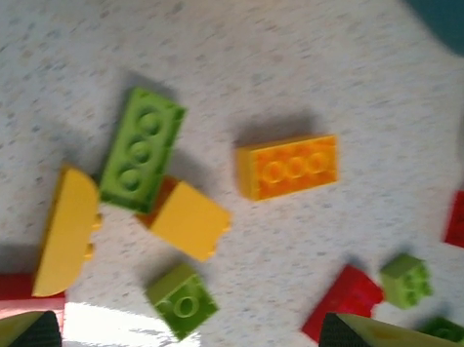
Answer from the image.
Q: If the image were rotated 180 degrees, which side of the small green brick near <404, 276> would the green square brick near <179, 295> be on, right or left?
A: right
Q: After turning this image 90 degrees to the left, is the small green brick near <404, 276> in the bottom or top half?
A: top
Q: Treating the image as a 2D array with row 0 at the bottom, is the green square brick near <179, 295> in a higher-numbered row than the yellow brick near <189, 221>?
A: no
